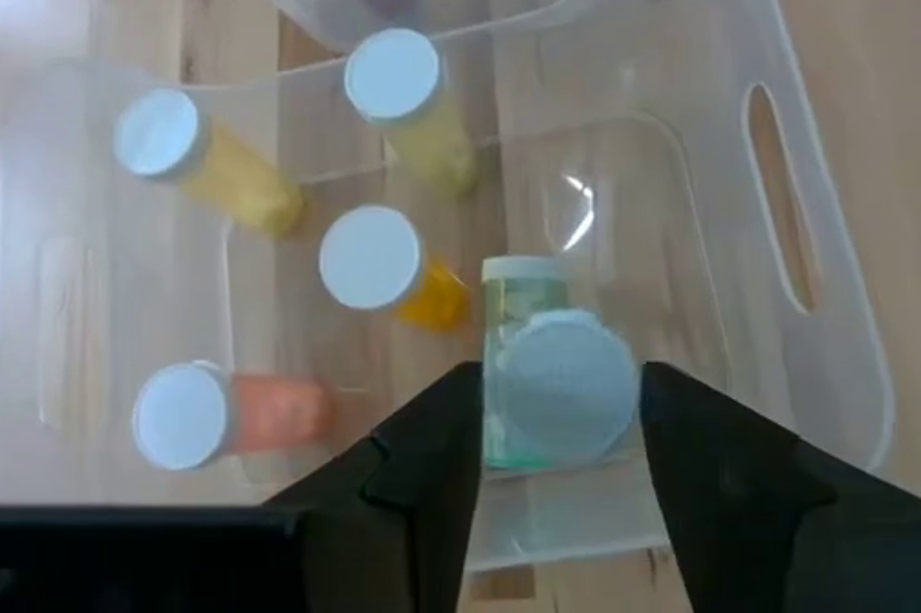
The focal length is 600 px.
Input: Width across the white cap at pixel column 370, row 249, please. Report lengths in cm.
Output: I'd estimate 2.6 centimetres.
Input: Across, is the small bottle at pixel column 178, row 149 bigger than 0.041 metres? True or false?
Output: False.
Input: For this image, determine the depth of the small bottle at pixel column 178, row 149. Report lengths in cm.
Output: About 16.2 centimetres.
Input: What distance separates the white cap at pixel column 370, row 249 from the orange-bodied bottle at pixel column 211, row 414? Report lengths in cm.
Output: Best guess: 5.6 centimetres.
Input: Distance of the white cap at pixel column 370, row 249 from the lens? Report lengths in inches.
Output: 5.8 inches from the camera.
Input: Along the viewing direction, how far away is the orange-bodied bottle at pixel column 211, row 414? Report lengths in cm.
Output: Somewhere near 14.5 centimetres.
